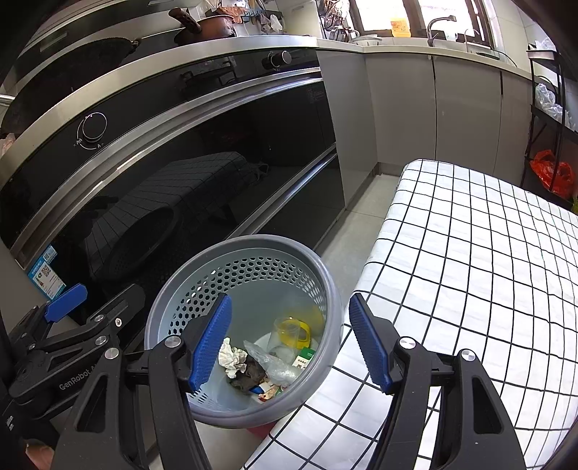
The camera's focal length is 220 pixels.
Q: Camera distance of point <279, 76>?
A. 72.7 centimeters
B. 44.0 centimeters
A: B.
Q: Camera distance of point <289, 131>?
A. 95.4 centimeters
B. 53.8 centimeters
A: B.
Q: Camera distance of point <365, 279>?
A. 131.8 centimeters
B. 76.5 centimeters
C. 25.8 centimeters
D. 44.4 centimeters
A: C.
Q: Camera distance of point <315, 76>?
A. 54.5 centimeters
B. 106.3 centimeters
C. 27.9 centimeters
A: A.
